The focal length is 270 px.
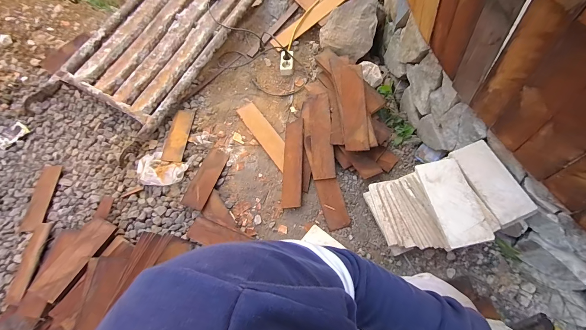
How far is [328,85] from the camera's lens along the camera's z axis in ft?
3.67

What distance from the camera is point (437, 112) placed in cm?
87.4

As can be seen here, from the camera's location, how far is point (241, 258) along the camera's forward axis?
20.4cm

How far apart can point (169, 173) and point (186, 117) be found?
0.26 metres

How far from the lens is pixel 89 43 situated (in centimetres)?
123.4

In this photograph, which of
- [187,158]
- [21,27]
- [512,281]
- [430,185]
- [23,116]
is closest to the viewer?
[430,185]

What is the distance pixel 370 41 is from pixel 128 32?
3.547 feet

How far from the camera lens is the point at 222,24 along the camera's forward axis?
122.4 cm

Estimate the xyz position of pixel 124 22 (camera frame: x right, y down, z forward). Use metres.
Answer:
(-0.779, -0.659, 1.264)

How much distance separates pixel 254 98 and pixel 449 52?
738 mm

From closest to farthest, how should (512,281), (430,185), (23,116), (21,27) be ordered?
(430,185) < (512,281) < (23,116) < (21,27)

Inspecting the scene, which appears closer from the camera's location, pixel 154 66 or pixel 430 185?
pixel 430 185

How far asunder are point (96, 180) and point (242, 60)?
784 mm

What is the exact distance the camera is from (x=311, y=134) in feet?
3.32

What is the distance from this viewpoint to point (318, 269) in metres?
0.29

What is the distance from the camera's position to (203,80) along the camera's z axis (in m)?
1.24

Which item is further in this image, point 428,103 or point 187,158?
point 187,158

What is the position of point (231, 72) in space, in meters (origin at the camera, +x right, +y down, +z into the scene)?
(-0.283, -0.422, 1.250)

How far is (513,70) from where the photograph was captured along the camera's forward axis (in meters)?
0.54

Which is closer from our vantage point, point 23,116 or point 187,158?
point 187,158

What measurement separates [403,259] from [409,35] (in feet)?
2.45

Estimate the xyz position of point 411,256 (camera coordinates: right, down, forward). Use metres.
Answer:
(0.362, 0.281, 0.839)

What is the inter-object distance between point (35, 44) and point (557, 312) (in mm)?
2258
